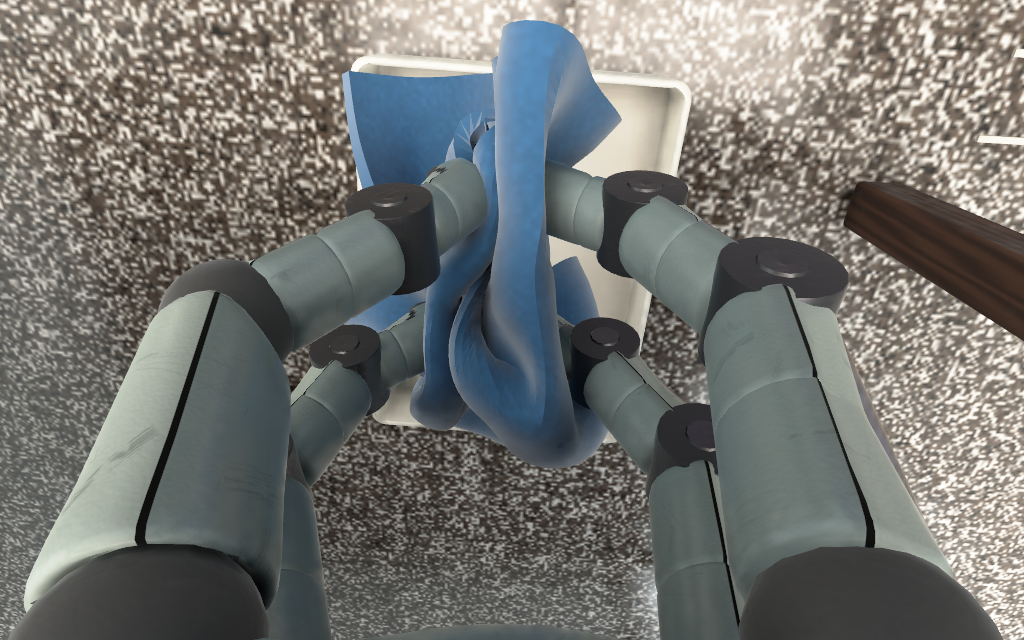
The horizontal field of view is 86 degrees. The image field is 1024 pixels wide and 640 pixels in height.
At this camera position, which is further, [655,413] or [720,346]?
[655,413]

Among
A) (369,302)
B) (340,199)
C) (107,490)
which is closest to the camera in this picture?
(107,490)

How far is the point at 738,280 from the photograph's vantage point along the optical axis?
3.01 inches

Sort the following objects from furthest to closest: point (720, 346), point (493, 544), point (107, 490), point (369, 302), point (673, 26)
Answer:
point (493, 544) → point (673, 26) → point (369, 302) → point (720, 346) → point (107, 490)

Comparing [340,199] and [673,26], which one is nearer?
[673,26]

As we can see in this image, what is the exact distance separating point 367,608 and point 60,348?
0.732 meters

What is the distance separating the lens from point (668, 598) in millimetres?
83

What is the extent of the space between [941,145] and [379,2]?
0.688 metres

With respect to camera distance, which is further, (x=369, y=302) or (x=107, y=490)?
(x=369, y=302)

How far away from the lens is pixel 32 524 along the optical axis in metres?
1.061

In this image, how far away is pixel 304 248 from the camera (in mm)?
87

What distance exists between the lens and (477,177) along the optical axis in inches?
4.57

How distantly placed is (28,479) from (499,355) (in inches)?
50.19

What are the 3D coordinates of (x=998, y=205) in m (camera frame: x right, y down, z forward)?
(0.615, -0.145, 0.699)

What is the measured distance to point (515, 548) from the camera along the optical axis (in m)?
1.027

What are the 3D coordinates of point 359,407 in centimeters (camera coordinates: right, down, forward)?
(-3.3, 1.9, 12.0)

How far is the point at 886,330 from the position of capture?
2.578ft

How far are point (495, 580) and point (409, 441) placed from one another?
364mm

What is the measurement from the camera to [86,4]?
2.112ft

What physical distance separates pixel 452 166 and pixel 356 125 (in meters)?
0.051

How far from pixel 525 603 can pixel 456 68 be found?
0.980 m

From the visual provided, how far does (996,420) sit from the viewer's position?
2.777 feet

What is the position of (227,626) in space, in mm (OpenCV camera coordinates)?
(-23, 24, 44)
